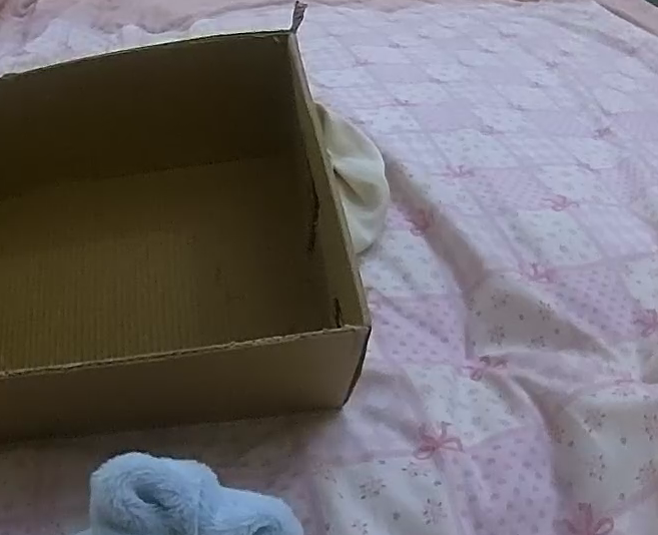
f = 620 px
Depth to the surface at 114,342, please. Give it in meters. Roughly is fine. Tell me briefly.
Close to 0.32 meters.
Give me the depth of the surface at 202,369. Give it in meters. Roughly is fine. Tell me briefly.
Roughly 0.24 meters from the viewpoint.
Camera-wise, the surface at 47,414 or the surface at 239,232, which is closer? Answer in a sentence.
That's the surface at 47,414.
Looking at this photo, what's the depth of the surface at 552,8? Give it in meters. Roughly is fine. Tell me briefly.
Around 0.97 meters.
From the surface at 278,229, how far is the surface at 239,232? Give it in meters. Roughly is fine. Answer in a sentence.
My estimate is 0.02 meters.
Please estimate how far the surface at 247,83 lies from the surface at 552,8. Give it in meters. Roughly is fine. Tell me briefly.
roughly 0.85 meters
How far does the surface at 202,369 sit from the surface at 114,342? Give it in meters. Roughly is fine. Answer in a sentence.
It's about 0.11 meters.
